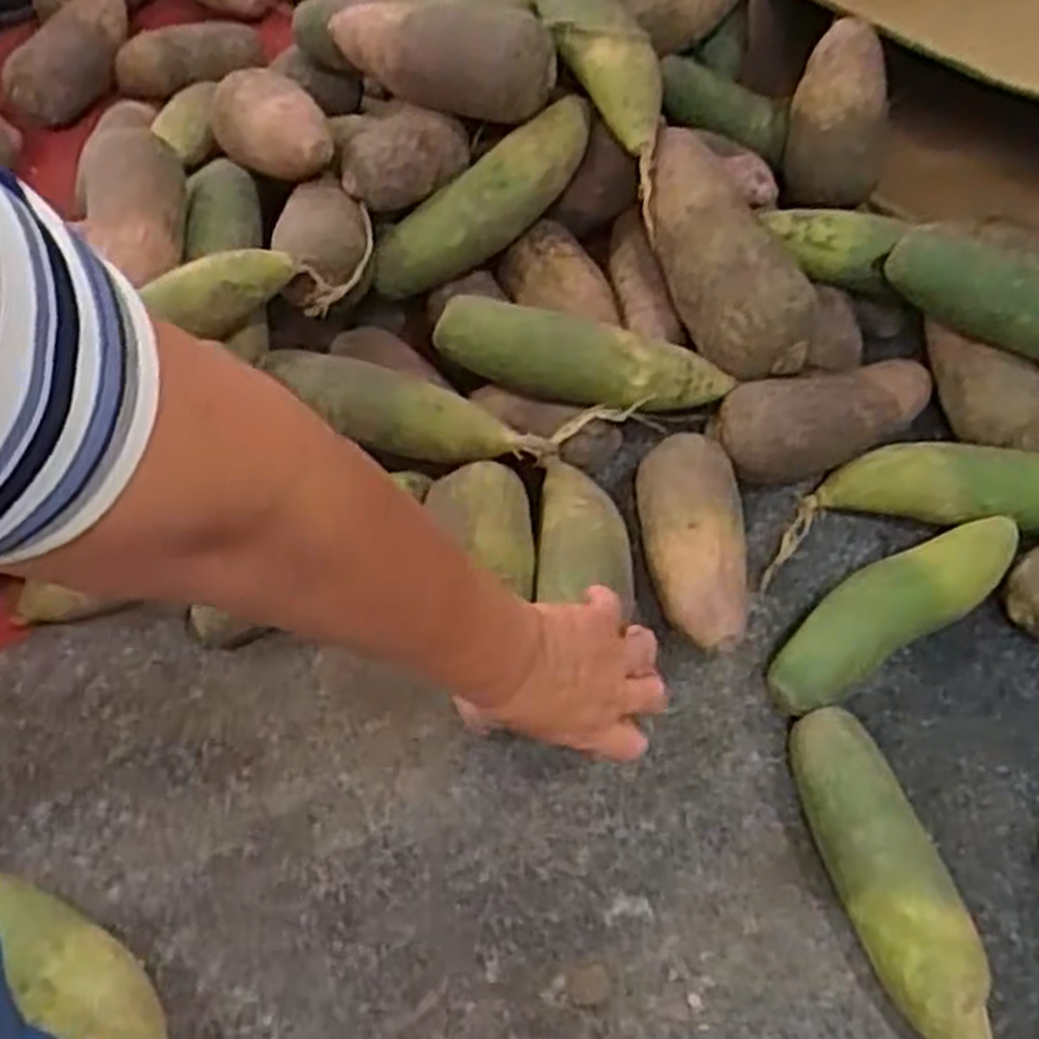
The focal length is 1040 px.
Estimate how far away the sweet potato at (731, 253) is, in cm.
73.0
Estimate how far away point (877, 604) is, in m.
0.62
